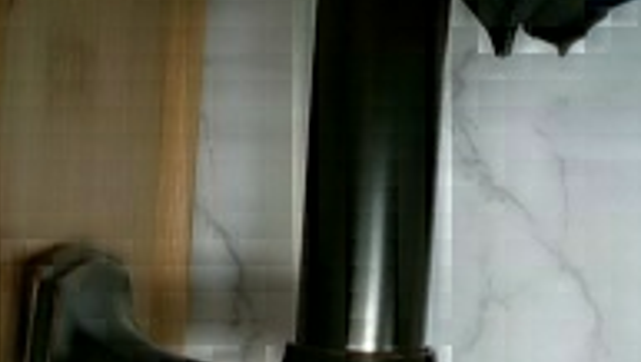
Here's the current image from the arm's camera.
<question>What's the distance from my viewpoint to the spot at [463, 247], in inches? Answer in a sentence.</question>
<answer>From the viewpoint of this photo, the spot at [463, 247] is 9.1 in away.</answer>
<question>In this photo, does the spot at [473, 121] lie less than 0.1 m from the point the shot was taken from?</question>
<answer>No</answer>
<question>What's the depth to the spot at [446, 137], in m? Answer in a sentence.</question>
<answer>The spot at [446, 137] appears at a camera distance of 0.231 m.</answer>
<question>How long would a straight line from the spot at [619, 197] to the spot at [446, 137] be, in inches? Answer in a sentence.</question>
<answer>The vector from the spot at [619, 197] to the spot at [446, 137] has a length of 1.6 in.</answer>
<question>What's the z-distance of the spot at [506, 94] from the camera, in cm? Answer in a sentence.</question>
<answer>Relative to the camera, the spot at [506, 94] sits at a depth of 22.9 cm.</answer>
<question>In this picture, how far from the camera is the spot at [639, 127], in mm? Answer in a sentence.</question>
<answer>The spot at [639, 127] appears at a camera distance of 226 mm.</answer>
